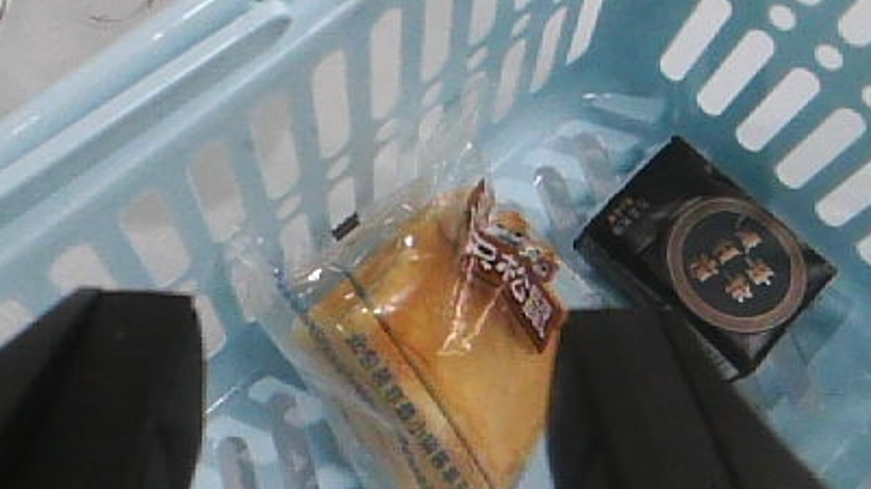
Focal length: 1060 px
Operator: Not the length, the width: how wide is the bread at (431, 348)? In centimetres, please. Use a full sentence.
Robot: The bread at (431, 348) is approximately 7.7 centimetres in width.
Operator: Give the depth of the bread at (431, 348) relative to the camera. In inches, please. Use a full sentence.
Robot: The depth of the bread at (431, 348) is 12.6 inches.
